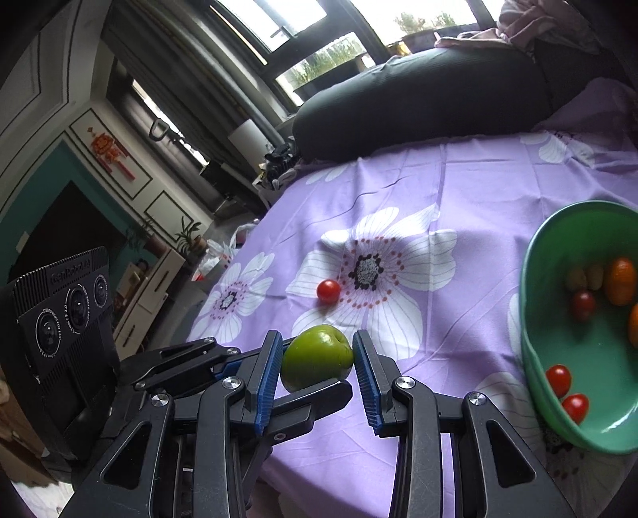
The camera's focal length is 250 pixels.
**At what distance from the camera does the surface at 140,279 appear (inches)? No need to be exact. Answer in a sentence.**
Measured from the camera, the surface at 140,279 is 69 inches away.

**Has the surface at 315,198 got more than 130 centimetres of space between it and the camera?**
No.

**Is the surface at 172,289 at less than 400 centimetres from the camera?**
Yes.

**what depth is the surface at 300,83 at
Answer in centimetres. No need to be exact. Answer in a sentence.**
The surface at 300,83 sits 116 centimetres from the camera.

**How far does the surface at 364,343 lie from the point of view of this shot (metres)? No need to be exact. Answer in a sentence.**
From the lens, the surface at 364,343 is about 0.10 metres away.

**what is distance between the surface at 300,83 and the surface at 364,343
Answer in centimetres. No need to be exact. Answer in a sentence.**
Going straight from the surface at 300,83 to the surface at 364,343 covers 159 centimetres.

